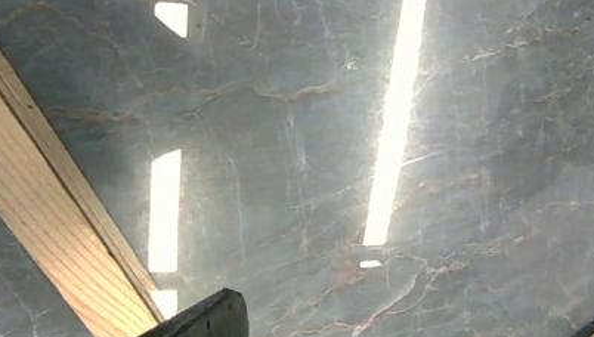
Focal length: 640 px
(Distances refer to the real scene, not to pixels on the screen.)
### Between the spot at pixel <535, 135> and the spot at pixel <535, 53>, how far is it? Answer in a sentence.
I'd say 1.4 in.

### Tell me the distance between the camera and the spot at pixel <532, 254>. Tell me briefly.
Maybe 11.0 in.

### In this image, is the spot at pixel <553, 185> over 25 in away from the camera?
no

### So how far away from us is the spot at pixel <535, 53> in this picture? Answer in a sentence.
I'd say 9.6 in.

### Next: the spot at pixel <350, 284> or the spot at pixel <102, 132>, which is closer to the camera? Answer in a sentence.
The spot at pixel <102, 132> is in front.

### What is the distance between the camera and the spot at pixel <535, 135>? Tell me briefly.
Looks like 10.1 in.

